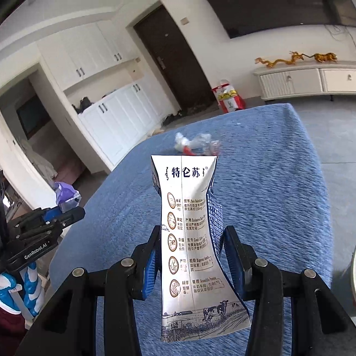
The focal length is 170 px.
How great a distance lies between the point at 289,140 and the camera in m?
0.225

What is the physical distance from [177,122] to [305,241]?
2.549 m

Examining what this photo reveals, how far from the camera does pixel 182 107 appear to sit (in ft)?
9.272

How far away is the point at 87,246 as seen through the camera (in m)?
0.307

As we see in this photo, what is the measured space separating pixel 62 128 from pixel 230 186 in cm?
270.7

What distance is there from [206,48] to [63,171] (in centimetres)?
330.3

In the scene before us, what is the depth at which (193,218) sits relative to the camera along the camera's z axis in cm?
10.1

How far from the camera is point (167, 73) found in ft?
8.303

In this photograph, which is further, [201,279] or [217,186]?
[217,186]

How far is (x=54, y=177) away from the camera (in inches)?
108.18

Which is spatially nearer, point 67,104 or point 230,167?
point 230,167

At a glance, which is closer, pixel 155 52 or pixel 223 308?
pixel 223 308

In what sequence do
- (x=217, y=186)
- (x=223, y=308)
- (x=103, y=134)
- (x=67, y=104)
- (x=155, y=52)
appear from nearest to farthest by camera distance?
(x=223, y=308) → (x=217, y=186) → (x=67, y=104) → (x=103, y=134) → (x=155, y=52)

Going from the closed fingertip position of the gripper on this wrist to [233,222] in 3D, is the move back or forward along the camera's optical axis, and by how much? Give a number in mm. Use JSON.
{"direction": "forward", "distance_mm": 56}

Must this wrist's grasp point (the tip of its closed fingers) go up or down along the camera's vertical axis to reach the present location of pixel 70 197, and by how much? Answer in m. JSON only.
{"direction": "up", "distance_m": 0.021}

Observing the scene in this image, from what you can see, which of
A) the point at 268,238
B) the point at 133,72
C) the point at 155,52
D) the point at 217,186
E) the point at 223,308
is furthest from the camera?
the point at 133,72

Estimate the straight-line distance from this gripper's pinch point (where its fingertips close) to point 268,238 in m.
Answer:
0.080

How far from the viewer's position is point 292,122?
25.3 centimetres

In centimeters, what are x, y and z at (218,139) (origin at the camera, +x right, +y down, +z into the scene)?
(8.7, -8.4, 35.4)

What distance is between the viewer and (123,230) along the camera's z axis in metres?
0.284

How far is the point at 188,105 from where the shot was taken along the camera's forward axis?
2.775 metres

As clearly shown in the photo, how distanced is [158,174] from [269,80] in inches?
62.70

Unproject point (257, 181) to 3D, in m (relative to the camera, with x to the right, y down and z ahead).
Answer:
(0.105, 0.003, 0.209)

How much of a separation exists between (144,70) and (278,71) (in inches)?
85.60

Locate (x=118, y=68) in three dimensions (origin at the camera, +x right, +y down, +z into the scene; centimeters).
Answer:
(-103.0, -181.7, 225.1)

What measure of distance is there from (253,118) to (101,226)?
16.59 inches

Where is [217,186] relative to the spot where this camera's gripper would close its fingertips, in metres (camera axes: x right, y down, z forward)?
(0.045, -0.031, 0.117)
